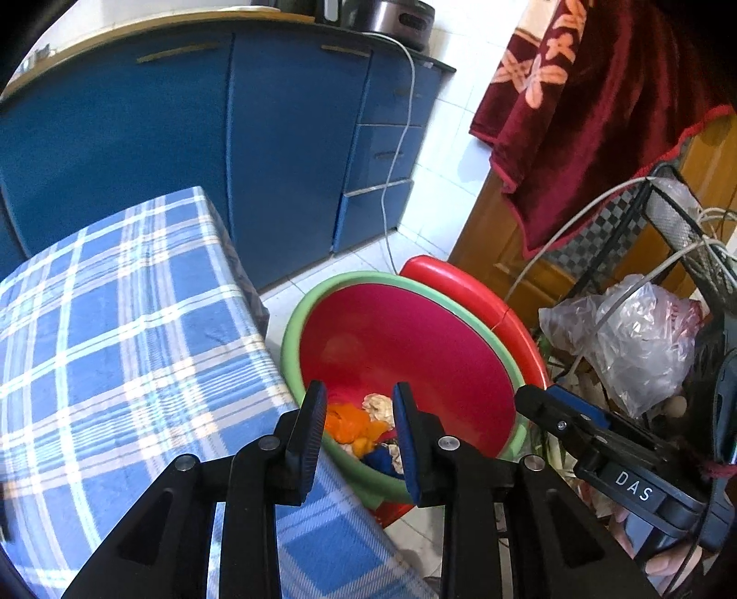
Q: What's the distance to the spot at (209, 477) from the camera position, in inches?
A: 2.6 inches
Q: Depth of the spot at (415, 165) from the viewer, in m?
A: 1.035 metres
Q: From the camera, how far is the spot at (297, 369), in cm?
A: 20.9 centimetres
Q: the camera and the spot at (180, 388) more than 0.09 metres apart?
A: yes
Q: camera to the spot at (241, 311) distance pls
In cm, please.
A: 17.9 centimetres
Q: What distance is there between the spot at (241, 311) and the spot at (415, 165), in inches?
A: 43.0 inches
